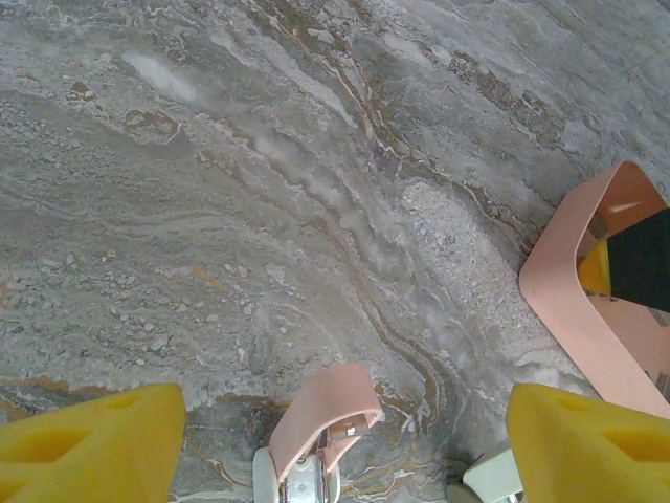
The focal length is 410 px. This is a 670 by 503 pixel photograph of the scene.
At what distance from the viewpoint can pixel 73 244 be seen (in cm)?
15.5

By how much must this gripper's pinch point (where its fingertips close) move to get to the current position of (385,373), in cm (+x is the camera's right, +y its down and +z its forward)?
(2.1, 2.5, 11.2)

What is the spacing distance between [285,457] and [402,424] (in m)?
0.083

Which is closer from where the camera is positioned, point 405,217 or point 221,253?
point 221,253

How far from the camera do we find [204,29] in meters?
0.202

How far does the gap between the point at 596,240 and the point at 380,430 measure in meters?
0.231

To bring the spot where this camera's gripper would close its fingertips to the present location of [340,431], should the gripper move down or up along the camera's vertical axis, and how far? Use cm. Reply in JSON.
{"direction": "down", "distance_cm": 1.8}

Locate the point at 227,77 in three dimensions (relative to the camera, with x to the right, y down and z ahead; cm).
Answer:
(-5.5, -8.6, 20.2)

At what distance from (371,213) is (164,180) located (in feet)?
0.341

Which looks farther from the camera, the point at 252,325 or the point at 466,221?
the point at 466,221

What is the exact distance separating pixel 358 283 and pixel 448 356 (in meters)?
0.067

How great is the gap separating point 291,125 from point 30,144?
112 millimetres

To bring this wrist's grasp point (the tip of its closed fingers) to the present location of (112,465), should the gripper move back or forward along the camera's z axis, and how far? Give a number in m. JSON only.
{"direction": "back", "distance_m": 0.026}

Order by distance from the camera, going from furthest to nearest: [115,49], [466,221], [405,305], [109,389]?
[466,221]
[405,305]
[115,49]
[109,389]

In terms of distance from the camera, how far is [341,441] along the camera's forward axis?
146 mm

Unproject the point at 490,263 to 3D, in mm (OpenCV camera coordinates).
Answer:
(94, 7, 256)

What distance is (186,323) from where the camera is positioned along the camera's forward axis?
0.548 feet

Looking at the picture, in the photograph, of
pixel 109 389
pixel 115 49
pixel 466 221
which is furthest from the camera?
pixel 466 221

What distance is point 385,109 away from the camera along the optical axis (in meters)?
0.246

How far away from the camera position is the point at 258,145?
20.1 centimetres

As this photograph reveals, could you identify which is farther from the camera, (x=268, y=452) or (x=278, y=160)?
(x=278, y=160)

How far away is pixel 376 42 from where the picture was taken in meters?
0.255

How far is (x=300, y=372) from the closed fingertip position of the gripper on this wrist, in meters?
0.096

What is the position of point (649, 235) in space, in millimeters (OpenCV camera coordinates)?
(179, -10, 236)

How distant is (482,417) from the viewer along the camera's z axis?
22.6 cm

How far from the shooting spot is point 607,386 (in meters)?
0.259
